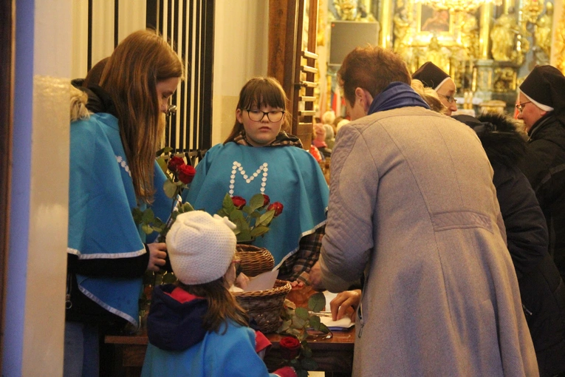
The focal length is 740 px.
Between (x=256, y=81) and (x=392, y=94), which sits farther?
(x=256, y=81)

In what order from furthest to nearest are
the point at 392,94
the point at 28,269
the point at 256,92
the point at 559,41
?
the point at 559,41
the point at 256,92
the point at 392,94
the point at 28,269

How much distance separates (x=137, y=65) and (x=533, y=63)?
17697mm

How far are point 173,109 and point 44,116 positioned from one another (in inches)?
55.0

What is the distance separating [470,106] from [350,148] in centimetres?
1672

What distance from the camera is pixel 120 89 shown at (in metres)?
2.28

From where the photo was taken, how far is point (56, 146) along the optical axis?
4.84 ft

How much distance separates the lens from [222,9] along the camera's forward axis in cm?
523

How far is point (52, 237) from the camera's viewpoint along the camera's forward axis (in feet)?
4.85

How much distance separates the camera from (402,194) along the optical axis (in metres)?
2.02

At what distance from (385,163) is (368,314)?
1.39 ft

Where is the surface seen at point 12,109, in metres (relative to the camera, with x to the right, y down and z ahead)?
(-0.48, -0.14, 1.31)

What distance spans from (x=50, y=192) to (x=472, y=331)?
1188 mm

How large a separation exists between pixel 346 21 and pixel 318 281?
15.9 m

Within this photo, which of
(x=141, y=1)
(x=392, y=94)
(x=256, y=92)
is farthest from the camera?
(x=141, y=1)

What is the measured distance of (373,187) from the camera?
2043mm

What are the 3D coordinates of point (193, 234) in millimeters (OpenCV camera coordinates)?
(-216, 112, 1790)

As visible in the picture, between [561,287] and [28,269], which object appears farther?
[561,287]

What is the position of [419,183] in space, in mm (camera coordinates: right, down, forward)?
(375, -13, 2020)

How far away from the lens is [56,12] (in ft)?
4.70

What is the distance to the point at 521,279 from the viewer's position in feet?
9.15

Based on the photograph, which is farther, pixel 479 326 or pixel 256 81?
pixel 256 81

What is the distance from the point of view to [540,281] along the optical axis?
2.80 metres
